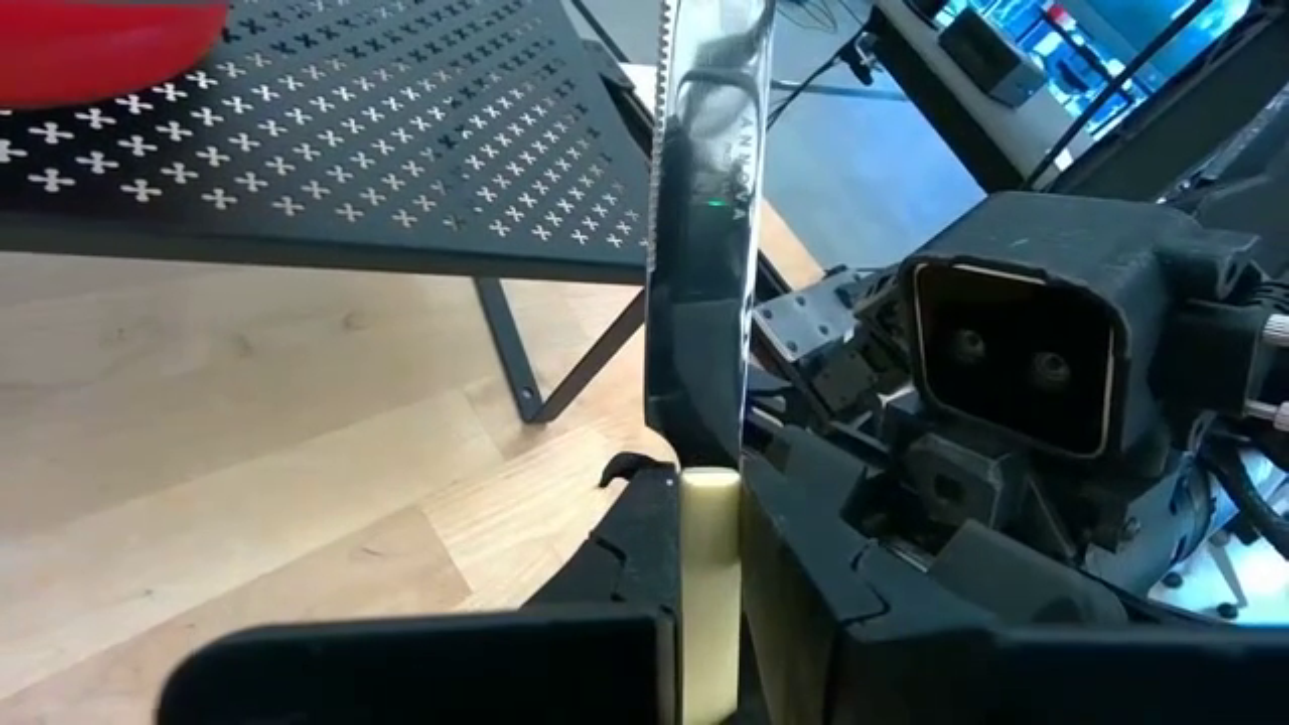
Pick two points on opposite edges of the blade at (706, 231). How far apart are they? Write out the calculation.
Physical span ≈ 1.5 cm
Edges: (651, 228), (754, 235)
Span in the image = √((754 - 651)² + (235 - 228)²) = 103 px
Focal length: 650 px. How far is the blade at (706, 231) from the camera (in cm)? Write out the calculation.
Depth = focal length × physical span / span in the image = 650 × 1.5 / 103 = 9.5 cm
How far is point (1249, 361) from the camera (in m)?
0.127
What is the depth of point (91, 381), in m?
0.251
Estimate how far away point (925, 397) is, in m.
0.165
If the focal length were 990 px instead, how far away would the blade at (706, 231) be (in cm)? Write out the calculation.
Depth = focal length × physical span / span in the image = 990 × 1.5 / 103 = 14.4 cm
